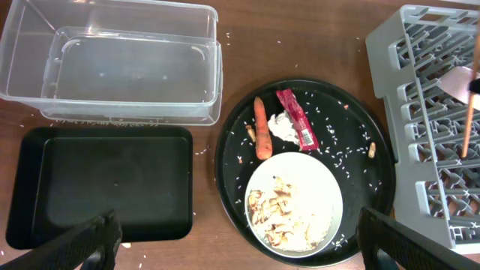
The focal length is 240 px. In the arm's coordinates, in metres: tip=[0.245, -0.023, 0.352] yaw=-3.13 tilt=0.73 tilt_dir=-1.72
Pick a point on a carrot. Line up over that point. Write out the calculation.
Carrot: at (264, 148)
Spot straight below the gripper: (210, 204)
Error right in the image ≈ 0.094 m
Error up in the image ≈ 0.101 m
Image right, in the arm's axes = (cos(yaw), sin(yaw)) = (cos(-3.13), sin(-3.13)) = (-1.000, -0.012)
Image up, in the arm's axes = (-sin(yaw), cos(yaw)) = (0.012, -1.000)
Move = error right × image right + error up × image up = 0.094 × (-1.000, -0.012) + 0.101 × (0.012, -1.000) = (-0.093, -0.102) m
Target = tip + move = (0.245, -0.023) + (-0.093, -0.102) = (0.152, -0.125) m
Distance to move = √((-0.093)² + (-0.102)²) = 0.138 m
Lined up before the move (within 0.02 m)? 0.138 ≥ 0.02, so no
